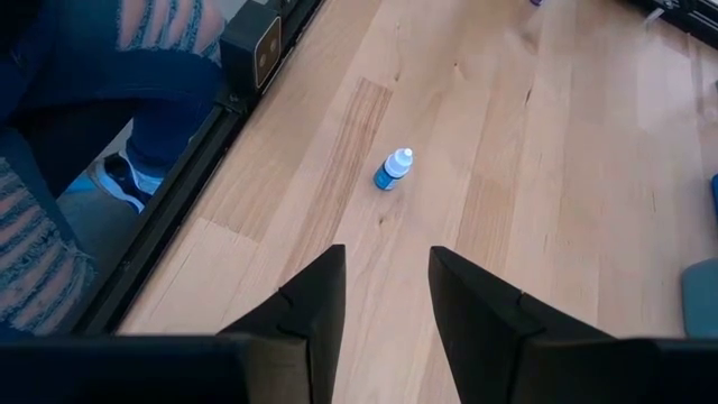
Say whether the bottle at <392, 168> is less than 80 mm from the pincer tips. No.
